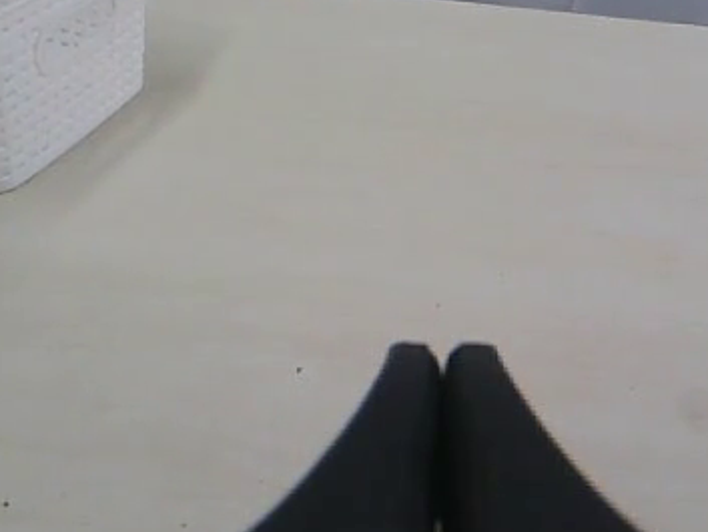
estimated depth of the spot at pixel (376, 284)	16.5 inches.
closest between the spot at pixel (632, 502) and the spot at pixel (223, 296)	The spot at pixel (632, 502).
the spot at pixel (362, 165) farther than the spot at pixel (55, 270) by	2.9 inches.
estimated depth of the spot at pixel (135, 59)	20.5 inches.
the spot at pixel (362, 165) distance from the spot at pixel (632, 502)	8.6 inches.
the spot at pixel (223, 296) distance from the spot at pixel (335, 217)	2.9 inches.
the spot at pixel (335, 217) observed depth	18.0 inches.
